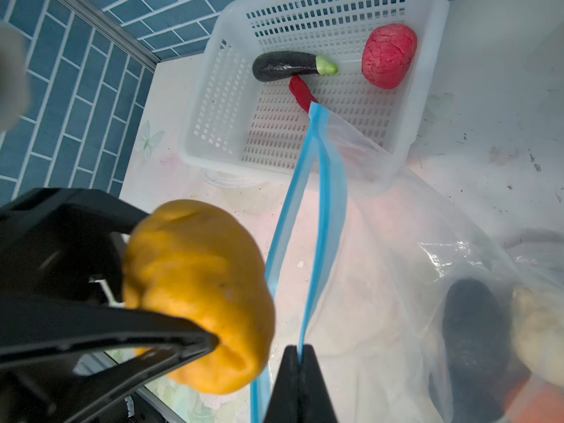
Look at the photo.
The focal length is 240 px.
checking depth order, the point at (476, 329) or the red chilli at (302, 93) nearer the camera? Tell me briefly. Closer: the point at (476, 329)
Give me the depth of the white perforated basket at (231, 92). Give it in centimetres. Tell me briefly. 46 cm.
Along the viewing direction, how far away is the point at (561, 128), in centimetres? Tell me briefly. 25 cm or so.
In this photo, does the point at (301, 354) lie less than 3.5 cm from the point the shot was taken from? nope
